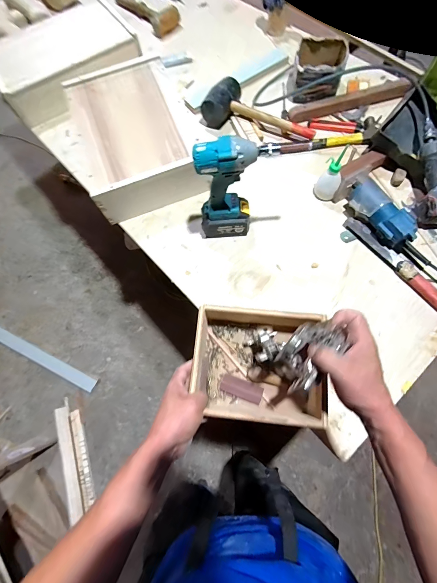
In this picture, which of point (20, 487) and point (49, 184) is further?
point (49, 184)

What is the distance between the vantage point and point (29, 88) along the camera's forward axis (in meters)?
0.937

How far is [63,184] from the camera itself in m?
1.872

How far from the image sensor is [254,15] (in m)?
1.231

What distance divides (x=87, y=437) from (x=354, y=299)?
4.446 feet

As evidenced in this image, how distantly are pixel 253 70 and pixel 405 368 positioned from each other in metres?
1.097

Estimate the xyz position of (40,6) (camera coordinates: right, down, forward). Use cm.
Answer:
(-76.8, -123.1, 123.2)

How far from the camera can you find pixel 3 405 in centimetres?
145.2

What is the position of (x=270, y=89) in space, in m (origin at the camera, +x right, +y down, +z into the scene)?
(0.184, -0.713, 1.007)

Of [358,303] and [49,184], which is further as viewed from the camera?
[49,184]

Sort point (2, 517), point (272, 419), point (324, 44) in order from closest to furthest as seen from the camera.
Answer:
point (272, 419) < point (324, 44) < point (2, 517)

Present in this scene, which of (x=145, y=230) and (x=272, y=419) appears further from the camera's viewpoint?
(x=145, y=230)

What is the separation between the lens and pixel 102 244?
1.802m

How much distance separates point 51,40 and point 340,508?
2157 mm

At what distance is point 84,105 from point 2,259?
1289 mm

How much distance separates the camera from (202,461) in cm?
129.8

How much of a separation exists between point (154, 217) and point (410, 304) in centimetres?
69.3

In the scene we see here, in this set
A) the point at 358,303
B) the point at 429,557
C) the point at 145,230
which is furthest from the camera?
the point at 145,230

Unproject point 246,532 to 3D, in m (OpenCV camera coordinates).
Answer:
(0.043, 0.374, 0.443)

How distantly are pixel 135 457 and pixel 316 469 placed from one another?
3.905 feet

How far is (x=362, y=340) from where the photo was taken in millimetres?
367

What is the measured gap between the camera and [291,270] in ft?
2.357

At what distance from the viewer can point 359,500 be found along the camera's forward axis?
3.953 feet
